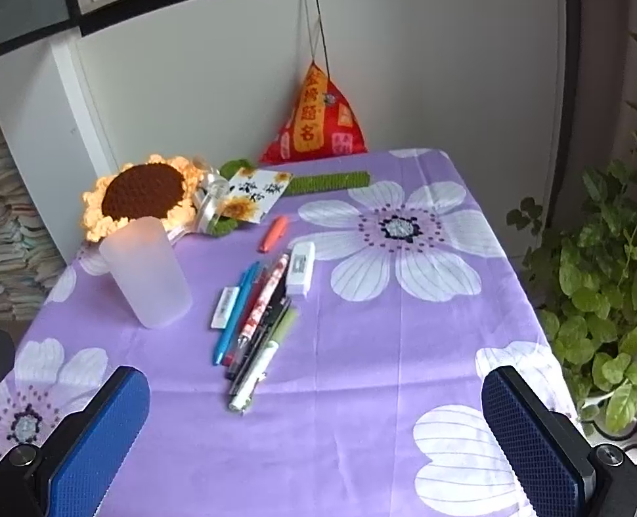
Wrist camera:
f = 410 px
> Who's closer to the camera, the point at [354, 413] or the point at [131, 327]?
The point at [354, 413] is the nearer one.
> distance from the point at [213, 18] to the point at [354, 413] (cm)?
Straight line: 73.6 centimetres.
> What's the camera's distance to the point at [326, 391] (cm)?
Looks like 32.2 centimetres.
> Looking at this photo, what's the depth of the point at [320, 184] (cm)?
Around 56.5 centimetres.
> Would the point at [19, 407] be farther from the viewpoint than the point at [55, 324]? Answer yes or no.
no
